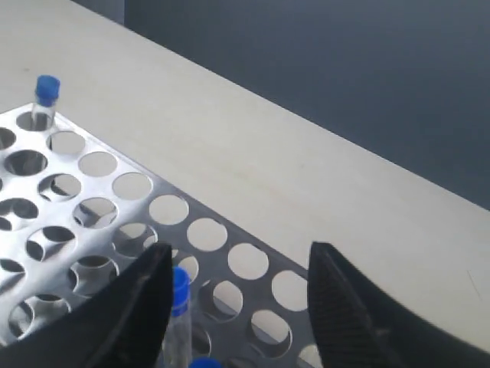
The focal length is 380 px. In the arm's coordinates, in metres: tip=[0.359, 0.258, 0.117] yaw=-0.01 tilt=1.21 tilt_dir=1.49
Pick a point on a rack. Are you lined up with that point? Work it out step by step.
Rack: at (151, 196)
Where the gripper would land, going straight down: (211, 345)
Error right in the image ≈ -0.039 m
Error up in the image ≈ 0.079 m
Image right, in the arm's axes = (cos(yaw), sin(yaw)) = (cos(-0.01), sin(-0.01)) = (1.000, -0.010)
Image up, in the arm's axes = (-sin(yaw), cos(yaw)) = (0.010, 1.000)
Move = error right × image right + error up × image up = -0.039 × (1.000, -0.010) + 0.079 × (0.010, 1.000) = (-0.038, 0.079) m
New position = tip + move = (0.359, 0.258) + (-0.038, 0.079) = (0.321, 0.337) m
Length of the move = √((-0.038)² + 0.079²) = 0.088 m
Lined up (within 0.02 m)? 0.088 ≥ 0.02, so no
